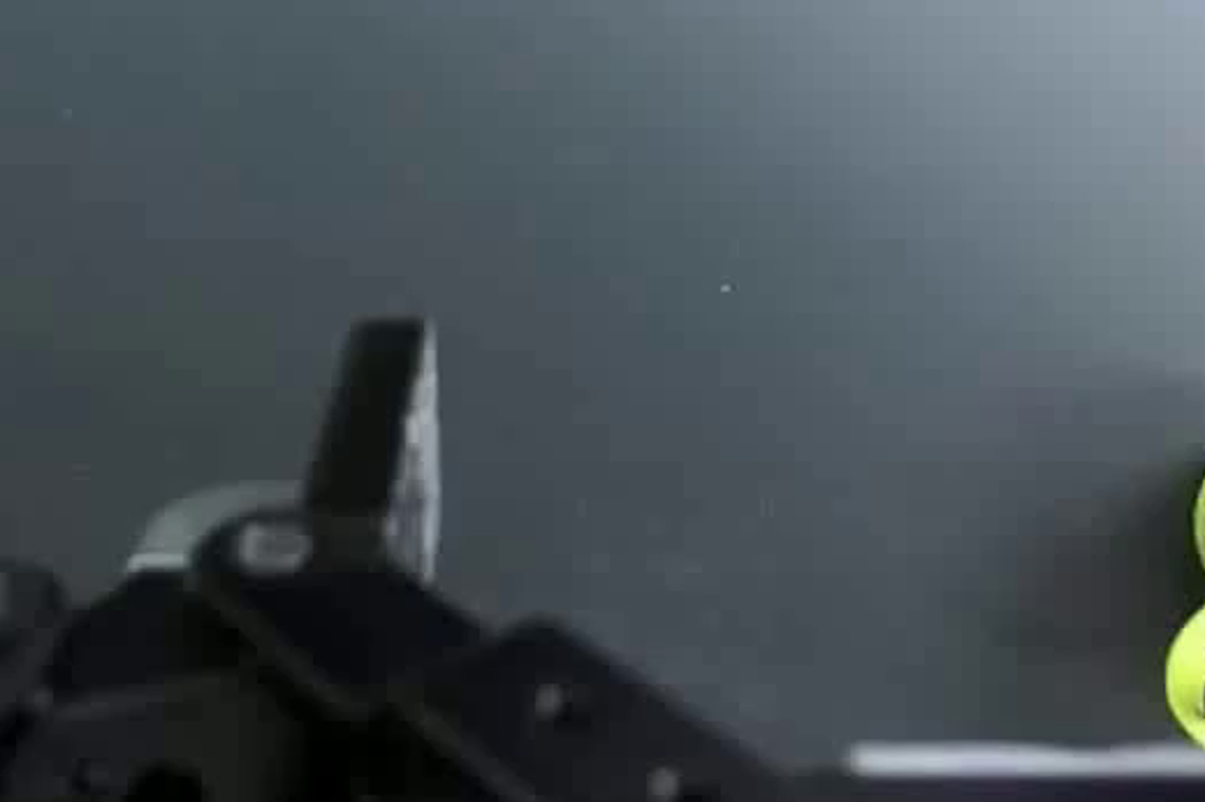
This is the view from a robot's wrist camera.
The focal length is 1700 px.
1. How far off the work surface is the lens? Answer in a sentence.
The camera is at 575 millimeters.
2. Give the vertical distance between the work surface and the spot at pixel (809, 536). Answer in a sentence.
It's 0 millimeters up.
